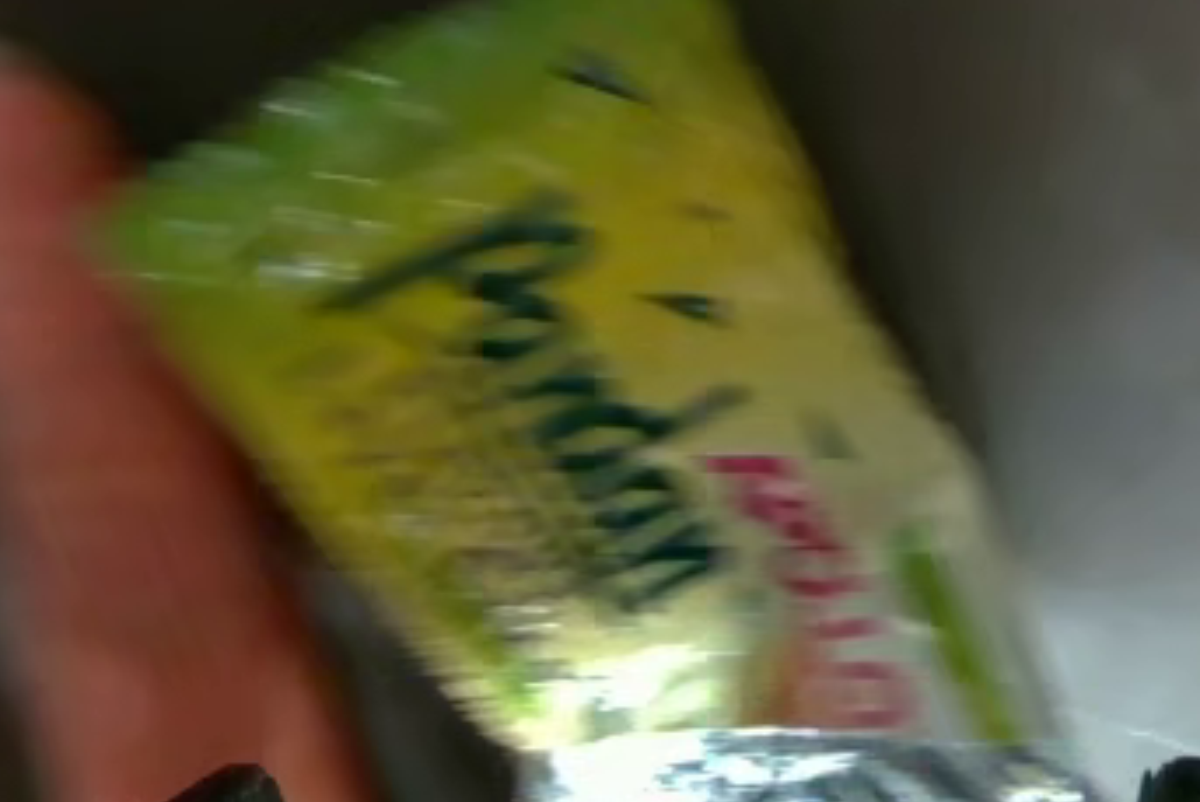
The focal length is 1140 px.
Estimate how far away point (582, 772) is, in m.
0.115
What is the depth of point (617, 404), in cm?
10.4
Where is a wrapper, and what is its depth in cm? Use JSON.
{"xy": [484, 278], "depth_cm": 10.1}
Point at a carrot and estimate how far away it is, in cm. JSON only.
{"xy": [173, 667], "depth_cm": 10.3}
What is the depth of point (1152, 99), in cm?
11.2
